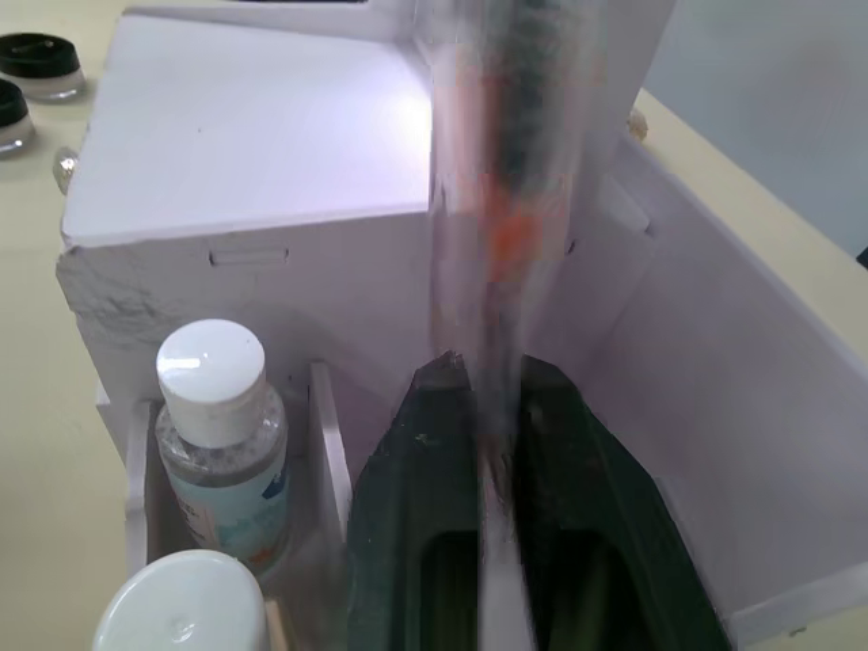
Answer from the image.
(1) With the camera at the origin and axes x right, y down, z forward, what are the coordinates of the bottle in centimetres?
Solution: (-4.8, 2.2, 11.8)
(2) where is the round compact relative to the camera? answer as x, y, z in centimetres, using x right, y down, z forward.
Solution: (-26.9, -17.7, 35.7)
